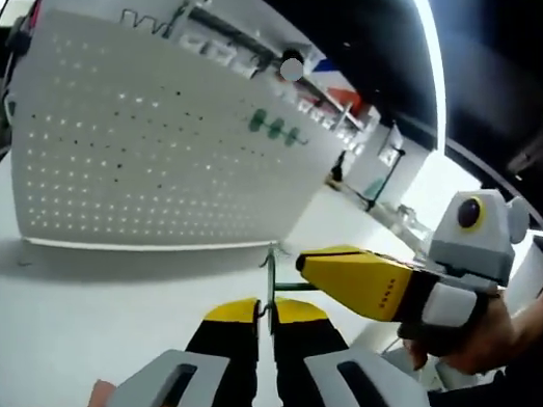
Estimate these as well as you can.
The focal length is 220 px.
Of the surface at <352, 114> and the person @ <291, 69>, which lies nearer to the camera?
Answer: The person @ <291, 69>
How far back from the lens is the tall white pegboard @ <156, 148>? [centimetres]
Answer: Approx. 29.3 cm
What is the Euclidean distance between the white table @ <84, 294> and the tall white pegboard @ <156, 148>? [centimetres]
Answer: Approx. 26.5 cm
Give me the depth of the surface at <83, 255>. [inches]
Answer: Approx. 11.1 in
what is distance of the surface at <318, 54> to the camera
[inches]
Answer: Approx. 109.3 in
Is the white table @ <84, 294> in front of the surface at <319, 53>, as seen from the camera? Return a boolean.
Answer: True
